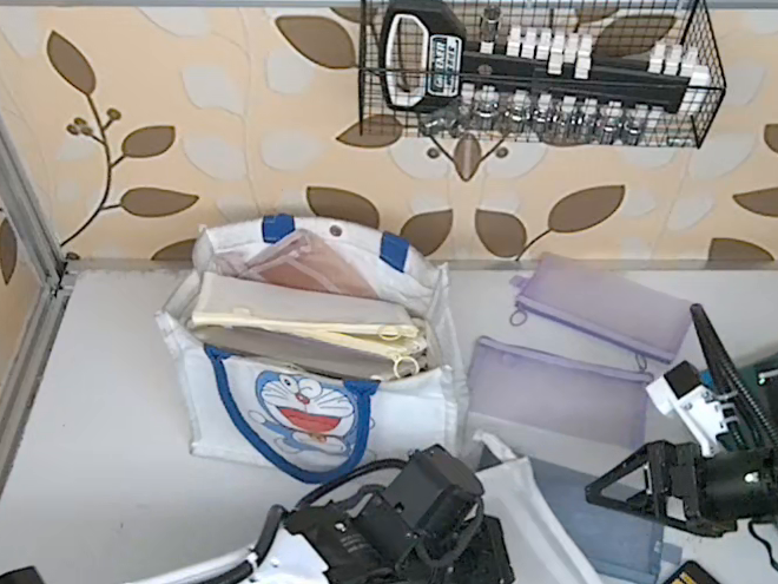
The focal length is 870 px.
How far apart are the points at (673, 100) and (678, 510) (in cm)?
41.1
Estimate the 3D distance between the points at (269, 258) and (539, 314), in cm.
39.2
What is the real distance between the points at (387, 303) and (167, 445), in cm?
32.9
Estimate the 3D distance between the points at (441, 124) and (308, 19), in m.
0.225
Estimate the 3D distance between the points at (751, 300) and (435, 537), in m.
0.750
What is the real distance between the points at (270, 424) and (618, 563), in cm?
40.1
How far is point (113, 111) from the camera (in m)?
1.082
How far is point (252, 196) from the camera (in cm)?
118.1
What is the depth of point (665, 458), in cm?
71.9
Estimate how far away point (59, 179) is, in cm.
117.0
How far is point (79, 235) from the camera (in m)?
1.240
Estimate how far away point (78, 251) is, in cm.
126.8
